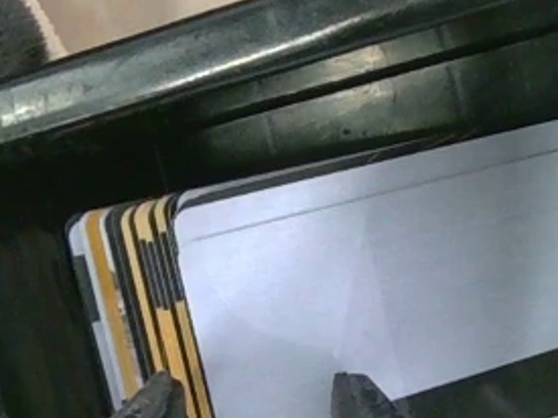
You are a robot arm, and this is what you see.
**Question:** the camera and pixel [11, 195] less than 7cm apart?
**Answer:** no

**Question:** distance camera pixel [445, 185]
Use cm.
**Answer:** about 13.4cm

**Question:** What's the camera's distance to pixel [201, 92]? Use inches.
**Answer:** about 5.1in

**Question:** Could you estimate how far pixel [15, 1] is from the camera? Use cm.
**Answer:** about 19.0cm

